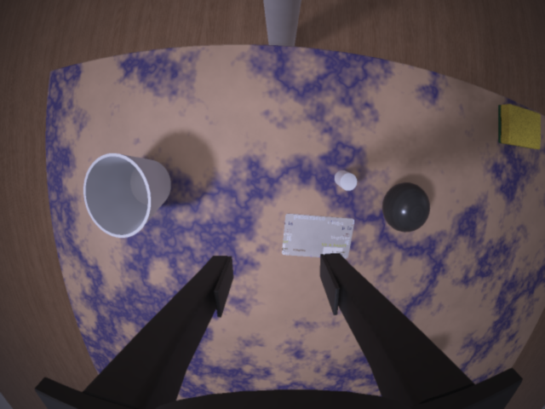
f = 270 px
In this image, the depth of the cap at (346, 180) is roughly 276 mm.
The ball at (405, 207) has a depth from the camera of 257 mm.
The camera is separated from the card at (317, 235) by 323 mm.
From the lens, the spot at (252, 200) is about 316 mm away.
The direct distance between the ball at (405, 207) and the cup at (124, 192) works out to 331 mm.
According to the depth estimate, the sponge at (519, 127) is 253 mm from the camera.
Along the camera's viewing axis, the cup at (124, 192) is 300 mm out.
